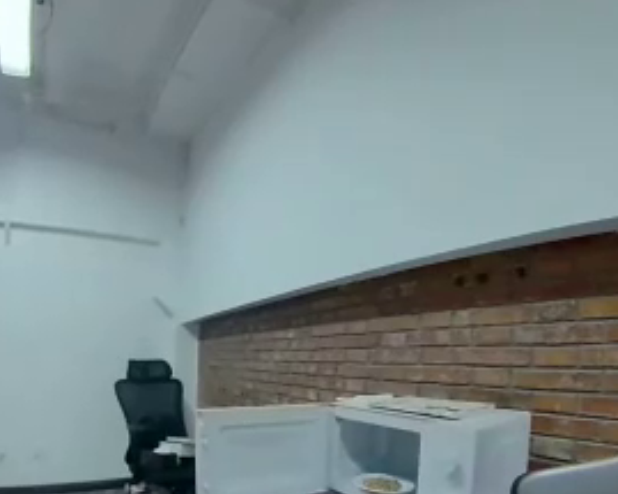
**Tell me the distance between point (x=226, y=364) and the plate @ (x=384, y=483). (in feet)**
around 5.6 ft

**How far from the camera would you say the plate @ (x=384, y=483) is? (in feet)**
around 2.3 ft

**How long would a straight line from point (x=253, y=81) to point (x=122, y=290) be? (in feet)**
around 6.1 ft

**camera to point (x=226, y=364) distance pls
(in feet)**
around 7.3 ft

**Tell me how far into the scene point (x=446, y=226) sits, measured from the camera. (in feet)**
around 3.2 ft

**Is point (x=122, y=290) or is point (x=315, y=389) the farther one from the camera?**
point (x=122, y=290)

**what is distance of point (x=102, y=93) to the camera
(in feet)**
around 8.8 ft

